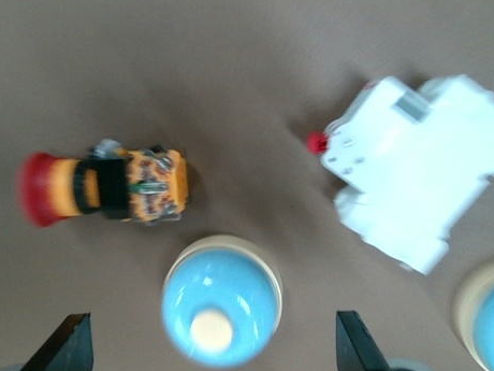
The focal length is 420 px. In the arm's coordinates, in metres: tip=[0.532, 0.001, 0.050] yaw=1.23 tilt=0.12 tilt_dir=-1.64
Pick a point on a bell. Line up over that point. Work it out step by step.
Bell: at (220, 301)
Going straight down, the gripper lands at: (224, 287)
Offset right in the image ≈ -0.001 m
Offset up in the image ≈ -0.006 m
Image right, in the arm's axes = (cos(yaw), sin(yaw)) = (cos(1.23), sin(1.23)) = (0.334, 0.942)
Image up, in the arm's axes = (-sin(yaw), cos(yaw)) = (-0.942, 0.334)
Move = offset right × image right + offset up × image up = -0.001 × (0.334, 0.942) + (-0.006) × (-0.942, 0.334) = (0.005, -0.003) m
Goal = tip + move = (0.532, 0.001) + (0.005, -0.003) = (0.537, -0.002) m
Length of the move = √(0.005² + (-0.003)²) = 0.006 m
Already lined up (within 0.02 m)? 0.006 < 0.02, so yes
